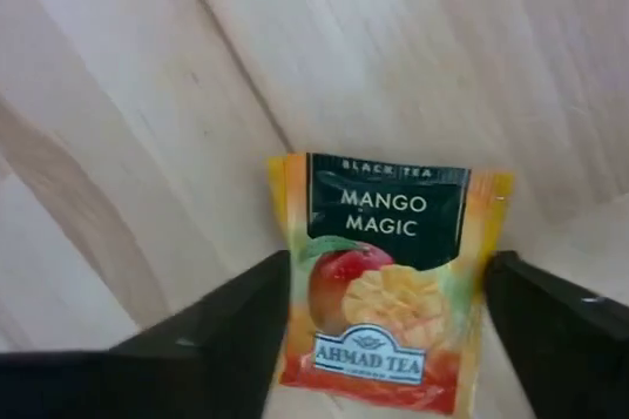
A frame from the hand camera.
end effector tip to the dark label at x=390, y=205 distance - 3.3cm
